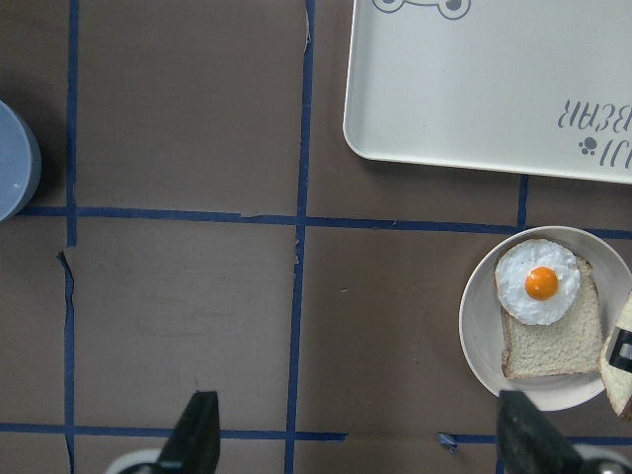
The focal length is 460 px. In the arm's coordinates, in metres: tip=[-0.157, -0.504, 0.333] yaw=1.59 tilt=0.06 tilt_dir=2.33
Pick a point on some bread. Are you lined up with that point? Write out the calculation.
Bread: pixel (565, 346)
Spot straight below the gripper: (317, 270)
Error right in the picture: about 0.267 m
Error up in the picture: about -0.085 m
Picture right, in the arm's axes = (cos(yaw), sin(yaw)) = (cos(1.59), sin(1.59)) = (-0.019, 1.000)
Picture up, in the arm's axes = (-sin(yaw), cos(yaw)) = (-1.000, -0.019)
Move = error right * picture right + error up * picture up = 0.267 * (-0.019, 1.000) + (-0.085) * (-1.000, -0.019) = (0.080, 0.269) m
Target = tip + move = (-0.157, -0.504) + (0.080, 0.269) = (-0.077, -0.235) m
Distance to move = sqrt(0.080^2 + 0.269^2) = 0.281 m
Lined up (within 0.02 m)? 0.281 >= 0.02, so no
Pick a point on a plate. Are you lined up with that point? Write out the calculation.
Plate: pixel (556, 392)
Spot straight below the gripper: (317, 270)
Error right in the picture: about 0.261 m
Error up in the picture: about -0.139 m
Picture right, in the arm's axes = (cos(yaw), sin(yaw)) = (cos(1.59), sin(1.59)) = (-0.019, 1.000)
Picture up, in the arm's axes = (-sin(yaw), cos(yaw)) = (-1.000, -0.019)
Move = error right * picture right + error up * picture up = 0.261 * (-0.019, 1.000) + (-0.139) * (-1.000, -0.019) = (0.134, 0.264) m
Target = tip + move = (-0.157, -0.504) + (0.134, 0.264) = (-0.023, -0.240) m
Distance to move = sqrt(0.134^2 + 0.264^2) = 0.296 m
Lined up (within 0.02 m)? 0.296 >= 0.02, so no
